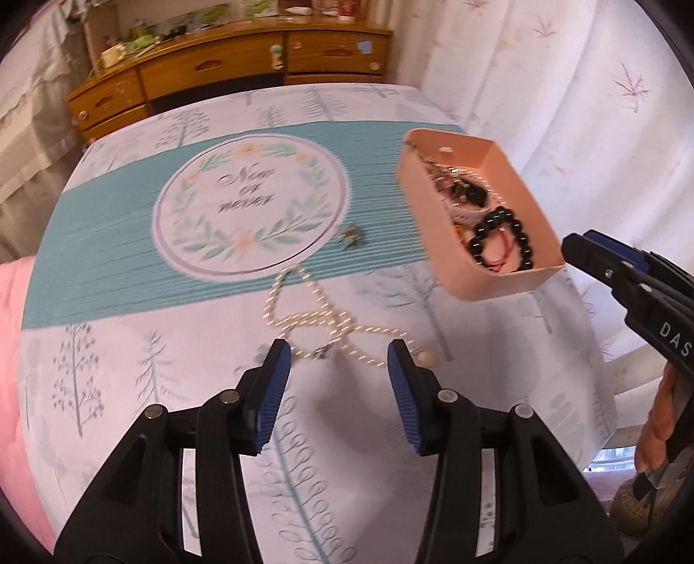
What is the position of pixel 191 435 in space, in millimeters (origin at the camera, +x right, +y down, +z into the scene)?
(-48, 52, 64)

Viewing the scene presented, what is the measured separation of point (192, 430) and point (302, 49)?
0.930 metres

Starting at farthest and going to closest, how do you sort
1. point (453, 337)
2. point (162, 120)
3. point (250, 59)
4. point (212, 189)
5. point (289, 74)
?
point (289, 74), point (250, 59), point (162, 120), point (212, 189), point (453, 337)

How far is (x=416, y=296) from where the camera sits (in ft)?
0.648

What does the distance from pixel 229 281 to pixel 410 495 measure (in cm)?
20.2

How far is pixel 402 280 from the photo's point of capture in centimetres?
20.3

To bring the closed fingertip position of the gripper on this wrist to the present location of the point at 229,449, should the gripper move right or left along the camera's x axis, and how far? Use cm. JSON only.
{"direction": "left", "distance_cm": 3.0}

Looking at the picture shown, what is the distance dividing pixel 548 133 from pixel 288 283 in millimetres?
448

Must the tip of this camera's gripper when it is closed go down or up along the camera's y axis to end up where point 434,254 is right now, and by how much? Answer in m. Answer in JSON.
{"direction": "up", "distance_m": 0.051}

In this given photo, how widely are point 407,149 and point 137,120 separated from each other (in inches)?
38.11

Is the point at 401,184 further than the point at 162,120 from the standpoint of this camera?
No

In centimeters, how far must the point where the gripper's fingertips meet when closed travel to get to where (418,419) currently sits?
6.9

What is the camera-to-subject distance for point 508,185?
24.3 cm

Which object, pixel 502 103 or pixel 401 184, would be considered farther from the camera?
pixel 502 103

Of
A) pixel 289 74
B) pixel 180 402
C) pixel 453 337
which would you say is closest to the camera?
pixel 180 402

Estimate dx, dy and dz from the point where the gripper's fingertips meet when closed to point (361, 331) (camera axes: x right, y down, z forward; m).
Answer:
(0.015, 0.005, 0.050)

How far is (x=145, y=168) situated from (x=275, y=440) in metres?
0.338

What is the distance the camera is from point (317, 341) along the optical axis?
6.89 inches

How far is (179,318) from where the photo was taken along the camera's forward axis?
172mm

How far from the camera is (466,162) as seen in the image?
0.908ft

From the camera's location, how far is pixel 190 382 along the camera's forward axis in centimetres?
15.1

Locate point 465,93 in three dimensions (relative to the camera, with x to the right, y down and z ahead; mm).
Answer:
(279, -403, 448)

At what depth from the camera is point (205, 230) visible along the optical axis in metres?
0.212

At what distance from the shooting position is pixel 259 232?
0.215 meters

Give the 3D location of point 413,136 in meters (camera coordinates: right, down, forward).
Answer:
(0.073, -0.140, 0.238)

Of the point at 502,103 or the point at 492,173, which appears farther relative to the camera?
the point at 502,103

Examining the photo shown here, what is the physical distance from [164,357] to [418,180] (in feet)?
0.814
